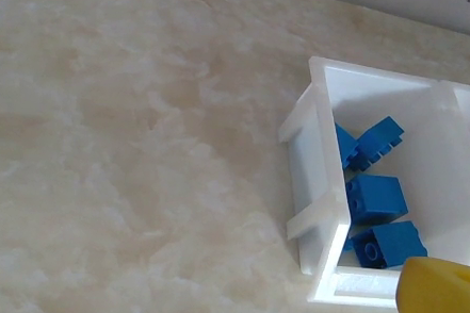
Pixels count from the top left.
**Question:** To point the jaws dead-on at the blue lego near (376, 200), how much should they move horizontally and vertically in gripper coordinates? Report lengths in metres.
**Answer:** In the tool frame, pointing the fingers straight at the blue lego near (376, 200) calls for a shift of 0.150 m to the right and 0.130 m down.

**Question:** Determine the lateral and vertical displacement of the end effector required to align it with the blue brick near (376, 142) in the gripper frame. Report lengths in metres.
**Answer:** It's 0.157 m to the right and 0.096 m down.

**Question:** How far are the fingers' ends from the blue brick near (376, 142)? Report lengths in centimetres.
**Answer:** I estimate 30.3 cm.

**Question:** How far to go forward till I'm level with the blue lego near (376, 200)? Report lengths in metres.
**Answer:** Looks like 0.205 m.

